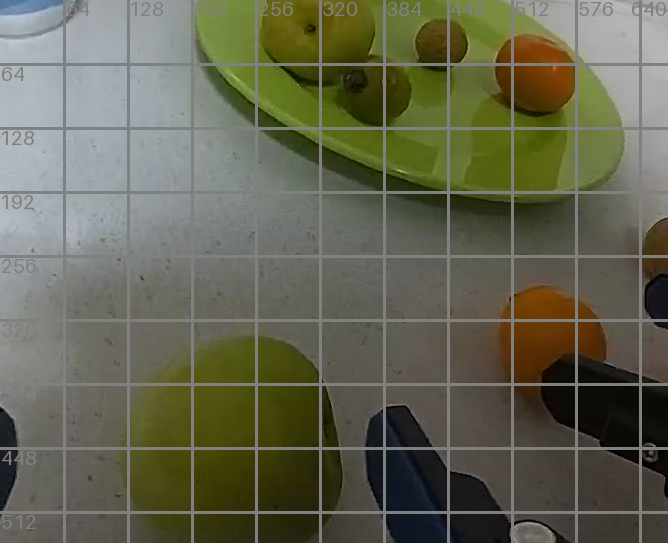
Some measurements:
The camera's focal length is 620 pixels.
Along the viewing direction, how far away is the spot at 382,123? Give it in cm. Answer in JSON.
{"answer_cm": 25.6}
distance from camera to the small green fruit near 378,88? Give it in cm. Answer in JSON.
{"answer_cm": 24.3}
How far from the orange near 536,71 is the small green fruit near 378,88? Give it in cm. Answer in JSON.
{"answer_cm": 9.0}
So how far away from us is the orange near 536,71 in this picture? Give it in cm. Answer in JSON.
{"answer_cm": 27.6}
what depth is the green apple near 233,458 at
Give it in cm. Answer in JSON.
{"answer_cm": 11.0}
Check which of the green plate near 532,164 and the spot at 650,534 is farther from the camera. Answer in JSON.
{"answer": "green plate near 532,164"}
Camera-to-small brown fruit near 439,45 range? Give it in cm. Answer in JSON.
{"answer_cm": 29.1}
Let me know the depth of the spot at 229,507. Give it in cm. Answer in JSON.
{"answer_cm": 10.9}
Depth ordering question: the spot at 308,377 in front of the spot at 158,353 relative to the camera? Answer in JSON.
{"answer": true}
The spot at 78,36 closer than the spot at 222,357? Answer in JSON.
{"answer": false}
